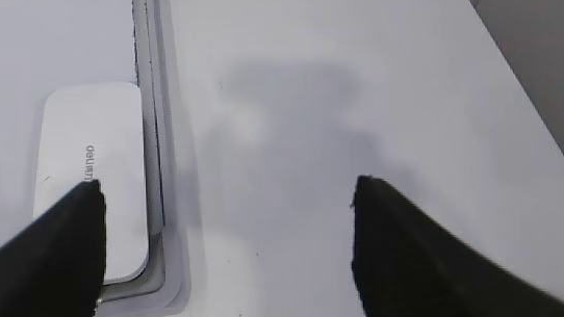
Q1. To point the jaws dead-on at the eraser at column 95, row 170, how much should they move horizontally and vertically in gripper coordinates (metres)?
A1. 0.074m to the left, 0.084m down

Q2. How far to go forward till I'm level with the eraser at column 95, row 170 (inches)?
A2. approx. 6.1in

